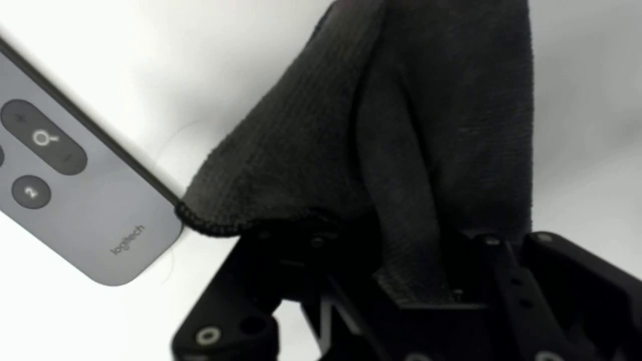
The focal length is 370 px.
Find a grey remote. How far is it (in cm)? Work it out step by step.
Pixel: (100, 200)
Edges: (15, 221), (99, 127)
Apparent size = √((99 - 15)² + (221 - 127)²) = 126 px
Real size ≈ 4.9 cm
Distance = focal length · real size / apparent size = 370 · 4.9 / 126 = 14.4 cm
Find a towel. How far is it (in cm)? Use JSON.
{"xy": [310, 151], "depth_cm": 11.5}
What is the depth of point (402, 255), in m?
0.13
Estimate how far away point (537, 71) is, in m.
0.16
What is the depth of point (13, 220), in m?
0.14
